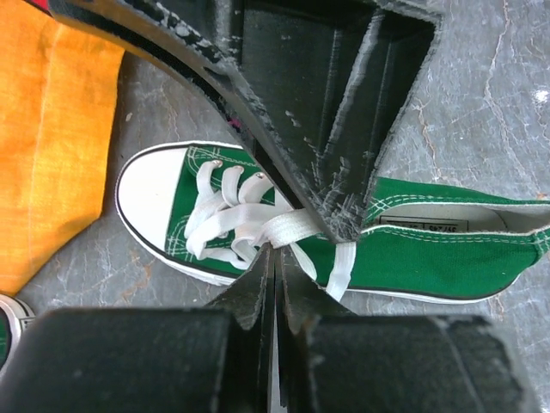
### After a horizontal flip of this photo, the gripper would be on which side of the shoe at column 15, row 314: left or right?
left

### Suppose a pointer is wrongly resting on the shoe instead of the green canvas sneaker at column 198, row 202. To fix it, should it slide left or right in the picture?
right

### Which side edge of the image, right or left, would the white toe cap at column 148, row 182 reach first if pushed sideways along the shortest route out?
left

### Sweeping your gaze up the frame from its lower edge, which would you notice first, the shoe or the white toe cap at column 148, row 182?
the shoe

